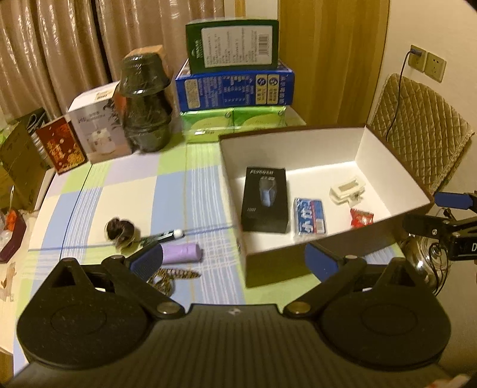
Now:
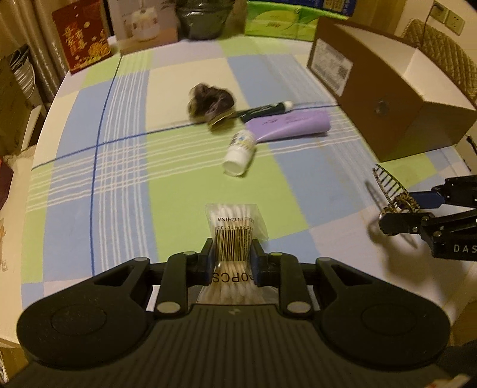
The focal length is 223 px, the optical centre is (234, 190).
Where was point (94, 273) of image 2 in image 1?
hidden
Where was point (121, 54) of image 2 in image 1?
[91, 163]
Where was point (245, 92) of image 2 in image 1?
[153, 218]
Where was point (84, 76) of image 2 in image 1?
[64, 182]
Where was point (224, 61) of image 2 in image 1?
[154, 181]
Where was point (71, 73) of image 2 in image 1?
[59, 174]
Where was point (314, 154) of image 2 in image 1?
[180, 280]
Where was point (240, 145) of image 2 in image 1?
hidden
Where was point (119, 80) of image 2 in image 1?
[83, 193]
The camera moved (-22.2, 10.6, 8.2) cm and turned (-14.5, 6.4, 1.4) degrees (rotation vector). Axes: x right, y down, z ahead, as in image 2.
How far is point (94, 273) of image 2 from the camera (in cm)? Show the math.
Match in image 1: hidden, so can't triangulate
Depth ≈ 17.6 cm
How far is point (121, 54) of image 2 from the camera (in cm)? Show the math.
Match in image 1: (91, 163)
Lens distortion: too large to triangulate
Depth ≈ 37.8 cm
